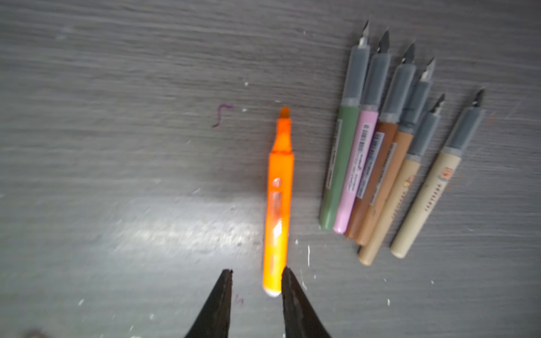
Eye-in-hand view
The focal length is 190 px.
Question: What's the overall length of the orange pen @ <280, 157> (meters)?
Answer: Around 0.124 m

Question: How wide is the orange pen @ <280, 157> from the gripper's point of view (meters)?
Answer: Around 0.015 m

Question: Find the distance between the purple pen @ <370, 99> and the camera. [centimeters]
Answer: Around 11.5 cm

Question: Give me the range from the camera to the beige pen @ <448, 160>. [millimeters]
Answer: Around 131 mm

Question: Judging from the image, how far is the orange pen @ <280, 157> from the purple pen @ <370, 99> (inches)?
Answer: Around 2.5 in

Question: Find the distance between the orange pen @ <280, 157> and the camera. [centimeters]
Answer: Around 11.4 cm

